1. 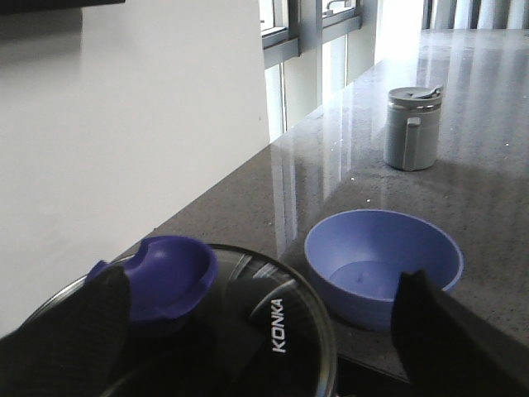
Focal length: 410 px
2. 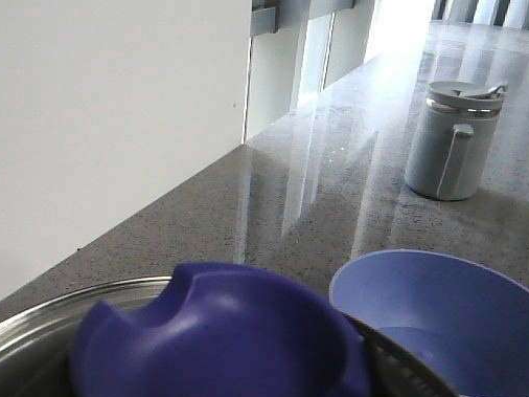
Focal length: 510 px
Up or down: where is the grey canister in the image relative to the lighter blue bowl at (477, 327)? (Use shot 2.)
up

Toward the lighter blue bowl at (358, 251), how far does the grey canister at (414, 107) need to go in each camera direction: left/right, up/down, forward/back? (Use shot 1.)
left: 12.9 cm, then down: 19.8 cm, then back: 18.1 cm

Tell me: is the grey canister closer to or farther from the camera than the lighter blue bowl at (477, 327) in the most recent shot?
farther

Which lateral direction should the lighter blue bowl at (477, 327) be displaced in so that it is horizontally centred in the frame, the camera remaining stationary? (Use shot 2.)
left

